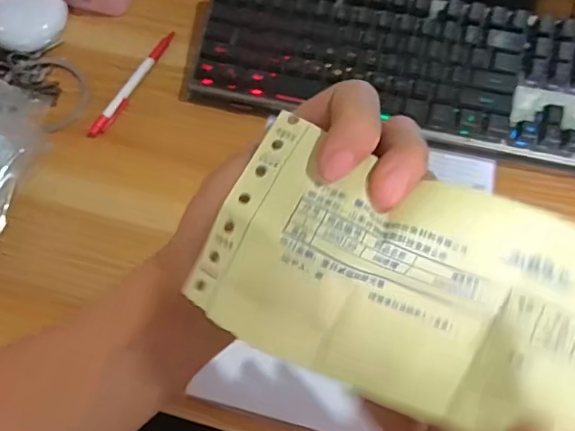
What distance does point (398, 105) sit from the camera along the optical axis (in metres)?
0.476

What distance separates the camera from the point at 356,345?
0.667 ft

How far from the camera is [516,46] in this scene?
48.4 centimetres

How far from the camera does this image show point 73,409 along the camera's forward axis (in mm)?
256

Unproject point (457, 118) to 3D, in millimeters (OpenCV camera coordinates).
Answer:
(146, -83, 471)

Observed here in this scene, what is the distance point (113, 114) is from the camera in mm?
491

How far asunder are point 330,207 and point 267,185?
2.6 centimetres

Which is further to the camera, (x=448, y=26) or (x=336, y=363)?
(x=448, y=26)

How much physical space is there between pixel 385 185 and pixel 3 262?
0.374 meters

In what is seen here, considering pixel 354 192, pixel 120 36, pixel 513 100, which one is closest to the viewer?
pixel 354 192

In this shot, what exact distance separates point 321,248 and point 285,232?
0.047 feet

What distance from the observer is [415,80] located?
0.477m

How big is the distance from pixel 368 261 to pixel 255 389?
0.244 meters

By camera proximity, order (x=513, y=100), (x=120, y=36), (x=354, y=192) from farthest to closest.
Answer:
(x=120, y=36)
(x=513, y=100)
(x=354, y=192)

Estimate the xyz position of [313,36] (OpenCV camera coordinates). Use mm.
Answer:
(22, -163, 490)

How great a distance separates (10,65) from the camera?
1.639 ft

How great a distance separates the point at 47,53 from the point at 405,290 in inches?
18.65

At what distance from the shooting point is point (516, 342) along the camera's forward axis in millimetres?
209

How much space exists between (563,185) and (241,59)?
31.1cm

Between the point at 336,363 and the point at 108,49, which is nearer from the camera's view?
the point at 336,363

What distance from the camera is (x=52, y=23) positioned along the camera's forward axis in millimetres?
528

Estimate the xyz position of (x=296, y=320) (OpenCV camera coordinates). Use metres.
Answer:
(0.003, 0.040, 0.197)

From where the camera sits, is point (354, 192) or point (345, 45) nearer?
point (354, 192)
